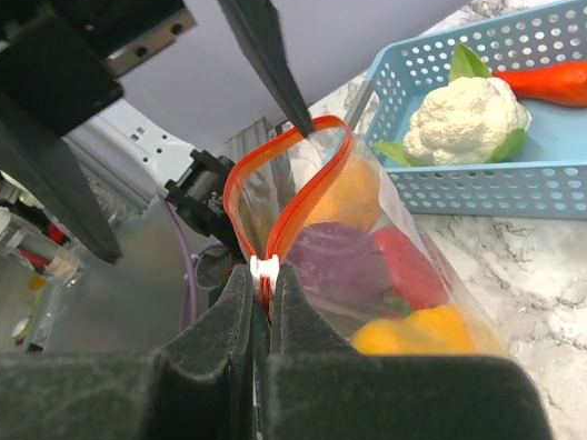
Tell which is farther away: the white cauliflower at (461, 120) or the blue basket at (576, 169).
The white cauliflower is farther.
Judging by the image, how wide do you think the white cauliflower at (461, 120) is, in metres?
Somewhere near 0.110 m.
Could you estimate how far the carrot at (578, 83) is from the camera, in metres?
The carrot at (578, 83) sits about 0.409 m away.
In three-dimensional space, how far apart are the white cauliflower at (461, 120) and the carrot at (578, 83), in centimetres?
About 11.9 cm.
